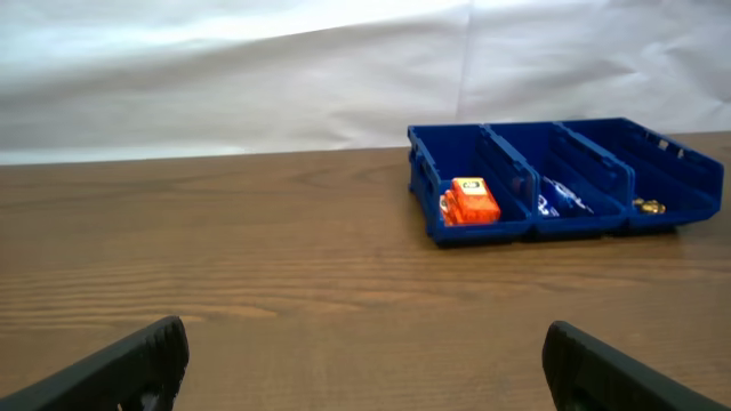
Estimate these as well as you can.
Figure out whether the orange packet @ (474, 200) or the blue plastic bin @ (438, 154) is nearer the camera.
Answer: the orange packet
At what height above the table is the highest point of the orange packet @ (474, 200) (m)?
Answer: about 0.053 m
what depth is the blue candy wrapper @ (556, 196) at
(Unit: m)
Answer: about 0.415 m
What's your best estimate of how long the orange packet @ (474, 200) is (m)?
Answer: about 0.056 m
